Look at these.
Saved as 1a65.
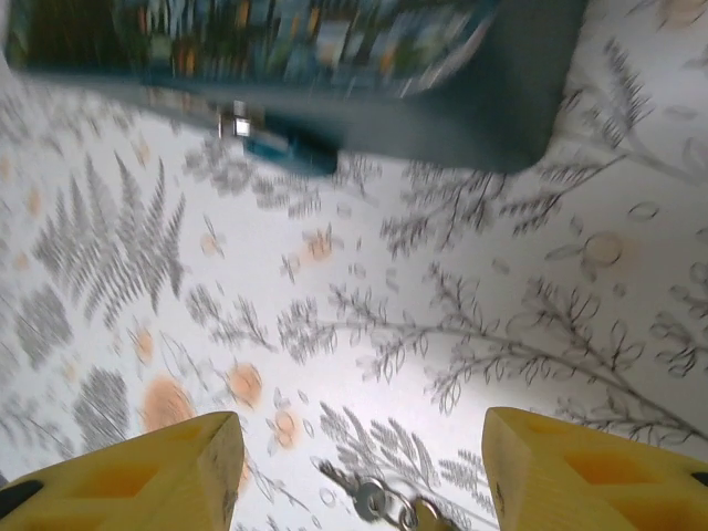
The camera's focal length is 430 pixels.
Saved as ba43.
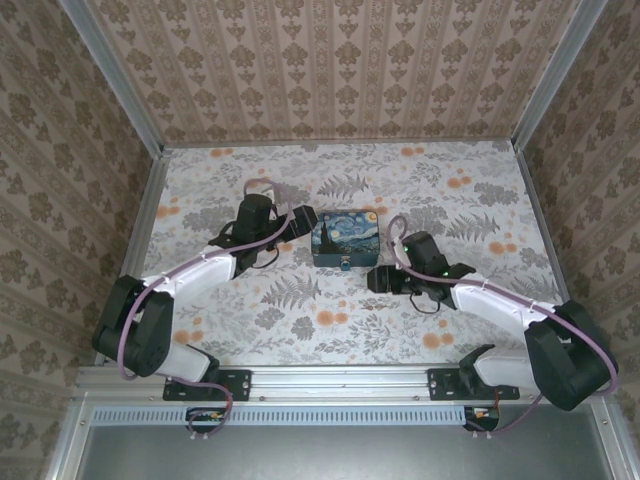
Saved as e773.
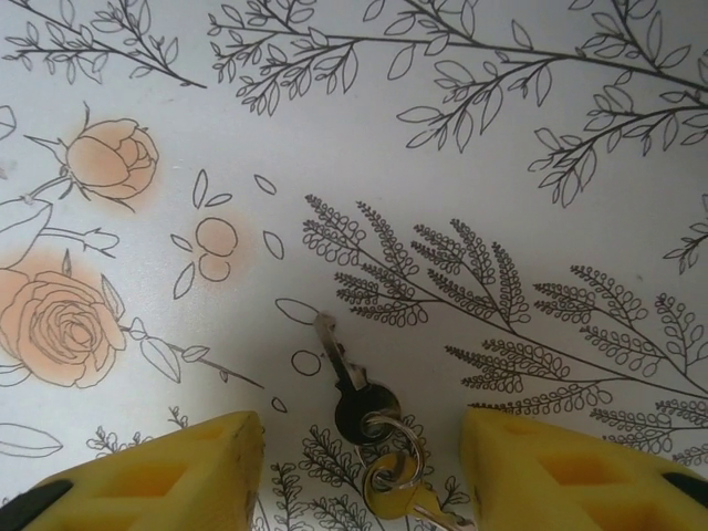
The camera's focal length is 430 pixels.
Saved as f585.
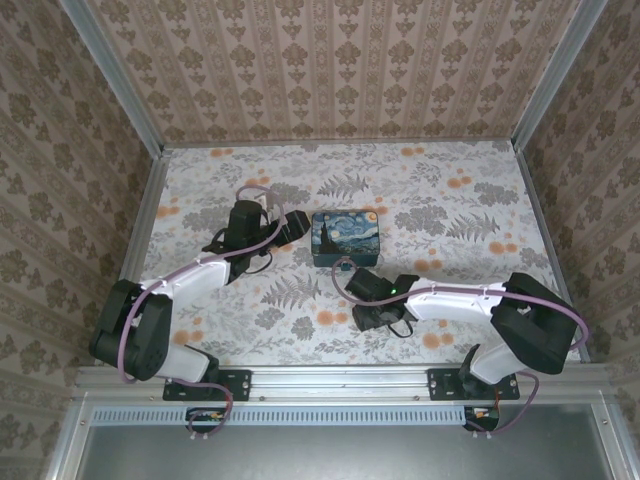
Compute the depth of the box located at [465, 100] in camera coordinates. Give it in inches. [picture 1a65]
3.0
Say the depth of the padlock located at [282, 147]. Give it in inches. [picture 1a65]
5.6
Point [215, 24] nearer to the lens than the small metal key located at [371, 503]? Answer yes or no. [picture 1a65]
yes
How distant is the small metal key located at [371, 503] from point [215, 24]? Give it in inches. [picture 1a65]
6.0
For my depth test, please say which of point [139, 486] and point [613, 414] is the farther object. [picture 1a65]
point [613, 414]
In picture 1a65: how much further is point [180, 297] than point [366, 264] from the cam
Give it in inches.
2.1
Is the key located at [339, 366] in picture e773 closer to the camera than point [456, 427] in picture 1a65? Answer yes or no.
yes
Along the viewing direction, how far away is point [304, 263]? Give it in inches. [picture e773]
3.5
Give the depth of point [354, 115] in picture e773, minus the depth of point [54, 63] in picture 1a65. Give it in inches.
-1.8
